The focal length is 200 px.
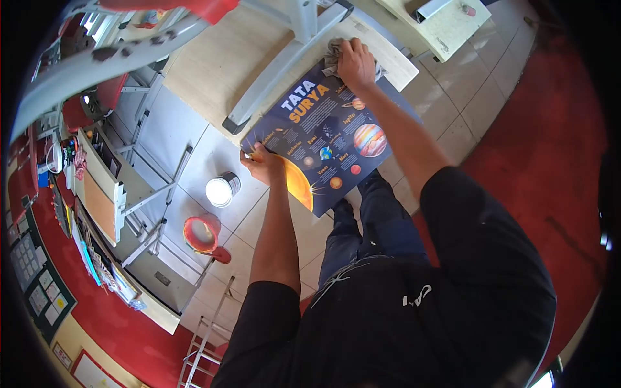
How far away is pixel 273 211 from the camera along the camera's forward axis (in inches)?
16.70

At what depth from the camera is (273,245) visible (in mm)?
354

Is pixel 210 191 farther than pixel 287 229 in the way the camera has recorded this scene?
Yes

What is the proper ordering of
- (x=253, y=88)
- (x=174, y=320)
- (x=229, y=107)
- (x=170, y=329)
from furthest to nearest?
1. (x=170, y=329)
2. (x=174, y=320)
3. (x=229, y=107)
4. (x=253, y=88)

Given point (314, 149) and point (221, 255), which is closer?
point (314, 149)

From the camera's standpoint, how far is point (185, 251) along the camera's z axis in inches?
59.75

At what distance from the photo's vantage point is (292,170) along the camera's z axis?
20.57 inches

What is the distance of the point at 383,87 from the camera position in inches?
16.56

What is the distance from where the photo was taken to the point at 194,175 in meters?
1.261

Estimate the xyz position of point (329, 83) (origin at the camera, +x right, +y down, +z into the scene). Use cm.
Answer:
(8.0, -47.7, 72.1)

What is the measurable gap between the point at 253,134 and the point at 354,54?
31.9 centimetres

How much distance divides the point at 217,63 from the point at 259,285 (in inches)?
22.24

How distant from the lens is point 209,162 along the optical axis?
123.2 centimetres

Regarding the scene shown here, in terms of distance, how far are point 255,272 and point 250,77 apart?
466mm

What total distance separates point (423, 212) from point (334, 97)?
0.345 metres

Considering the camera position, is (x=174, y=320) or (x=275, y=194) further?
(x=174, y=320)

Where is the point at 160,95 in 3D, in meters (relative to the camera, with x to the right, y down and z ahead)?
(-1.150, -0.790, 1.040)

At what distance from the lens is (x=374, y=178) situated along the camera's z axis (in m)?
0.852

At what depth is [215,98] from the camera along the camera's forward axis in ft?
1.493

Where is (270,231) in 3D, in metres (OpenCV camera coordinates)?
(-0.077, 0.063, 0.379)

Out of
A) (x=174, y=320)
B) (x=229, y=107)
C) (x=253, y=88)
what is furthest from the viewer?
(x=174, y=320)

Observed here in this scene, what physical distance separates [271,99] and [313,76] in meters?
0.353

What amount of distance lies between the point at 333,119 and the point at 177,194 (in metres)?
1.420
